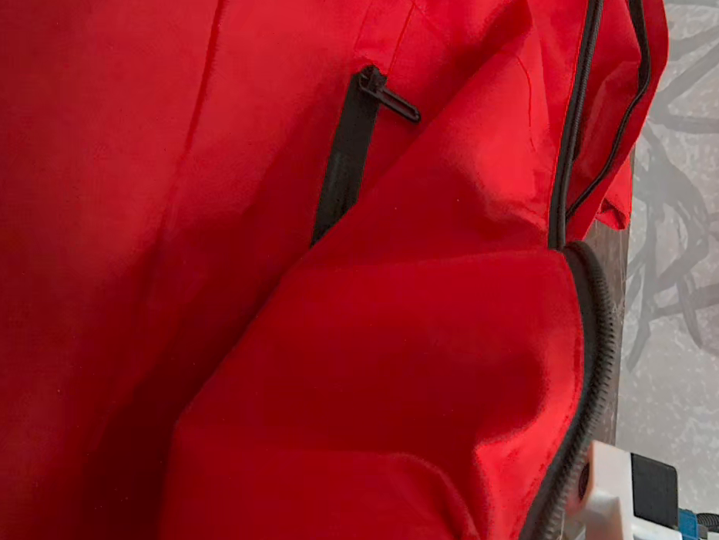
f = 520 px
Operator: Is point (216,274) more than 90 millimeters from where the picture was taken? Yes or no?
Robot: yes
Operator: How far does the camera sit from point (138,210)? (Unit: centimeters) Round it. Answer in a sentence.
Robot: From where the picture was taken, point (138,210) is about 12 centimeters away.
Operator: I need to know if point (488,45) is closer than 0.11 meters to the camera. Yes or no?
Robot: no
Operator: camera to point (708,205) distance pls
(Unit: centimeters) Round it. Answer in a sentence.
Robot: Looking through the camera, point (708,205) is about 64 centimeters away.
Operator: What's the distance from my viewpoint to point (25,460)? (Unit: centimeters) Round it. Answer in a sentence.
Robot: From where the picture was taken, point (25,460) is about 11 centimeters away.
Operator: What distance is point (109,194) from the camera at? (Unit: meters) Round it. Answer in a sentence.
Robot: Along the camera's viewing axis, point (109,194) is 0.12 meters out.
